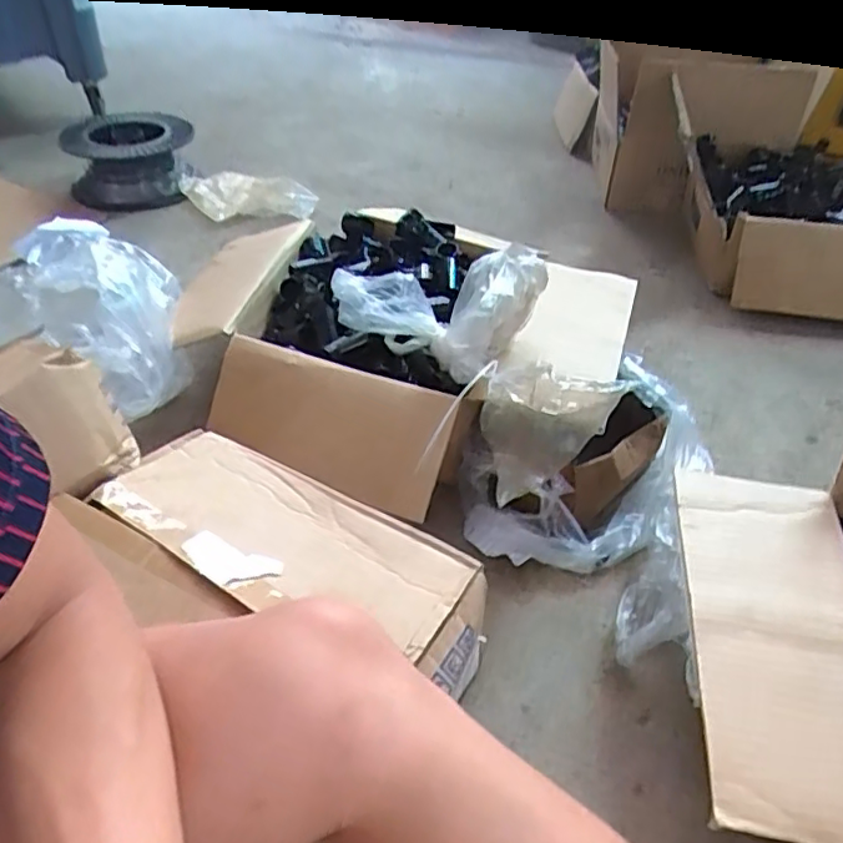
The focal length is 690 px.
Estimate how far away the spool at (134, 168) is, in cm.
142.2
